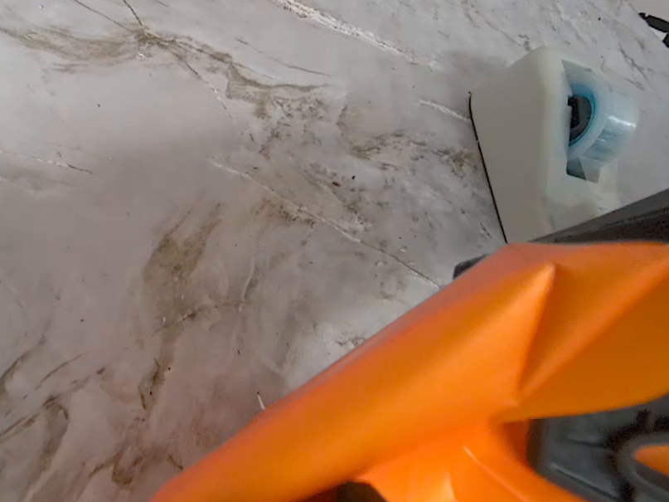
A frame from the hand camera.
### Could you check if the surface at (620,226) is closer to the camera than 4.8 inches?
no

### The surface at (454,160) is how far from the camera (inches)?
14.7

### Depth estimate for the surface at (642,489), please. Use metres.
0.127

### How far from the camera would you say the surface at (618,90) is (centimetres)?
36.1

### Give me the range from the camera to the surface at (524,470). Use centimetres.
12.9

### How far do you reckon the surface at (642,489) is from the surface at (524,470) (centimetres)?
1.8

